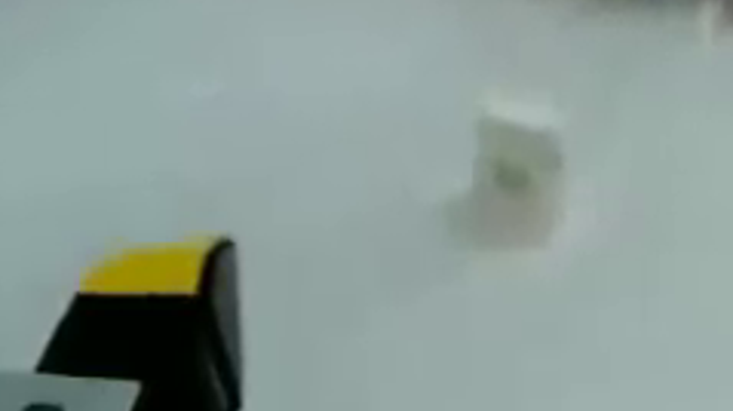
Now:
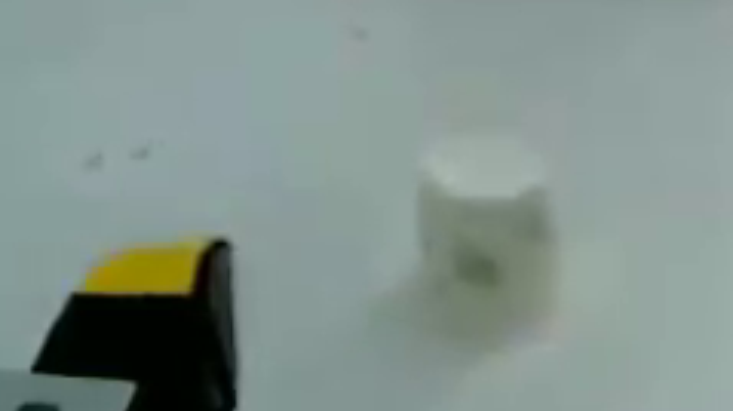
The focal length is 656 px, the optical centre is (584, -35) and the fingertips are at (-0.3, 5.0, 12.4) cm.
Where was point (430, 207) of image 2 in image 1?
[487, 136]
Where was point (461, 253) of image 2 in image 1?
[502, 169]
